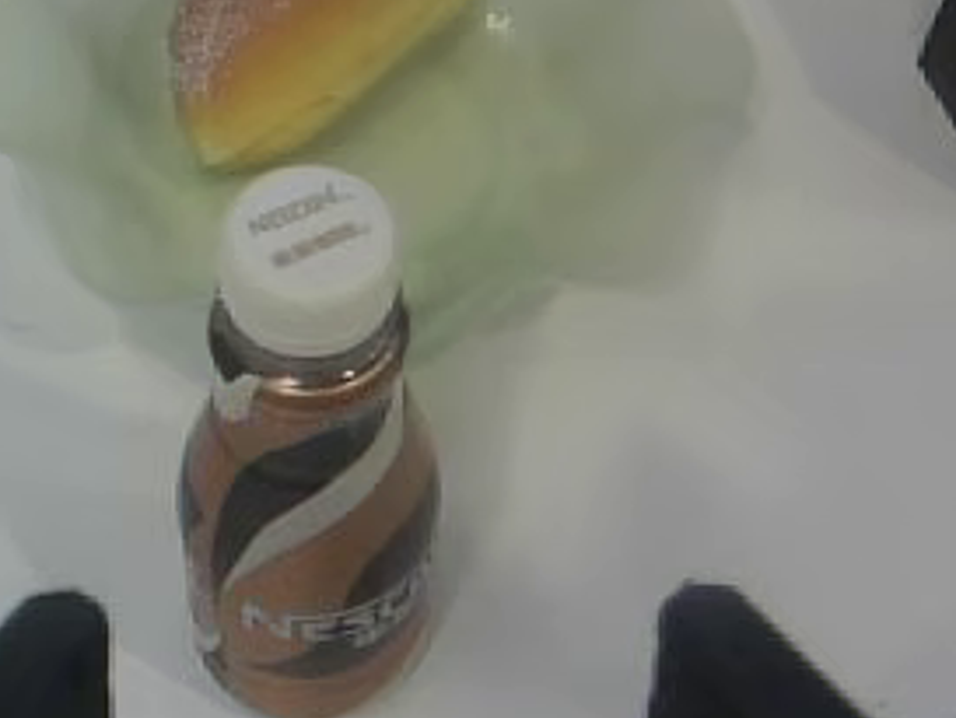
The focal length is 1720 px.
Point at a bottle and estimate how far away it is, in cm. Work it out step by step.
Location: (313, 474)
Edge pixels: (187, 443), (428, 443)
Apparent span = 428 − 187 = 241 px
Physical span ≈ 4.9 cm
Distance from the camera = focal length × physical span / apparent span = 1720 × 4.9 / 241 = 35.0 cm
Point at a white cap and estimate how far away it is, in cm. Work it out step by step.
Location: (313, 271)
Edge pixels: (308, 166), (308, 355)
Apparent span = 355 − 166 = 189 px
Physical span ≈ 3.3 cm
Distance from the camera = focal length × physical span / apparent span = 1720 × 3.3 / 189 = 30.0 cm
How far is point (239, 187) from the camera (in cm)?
50.5
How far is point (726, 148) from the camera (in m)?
0.526
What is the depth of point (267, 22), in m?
0.472
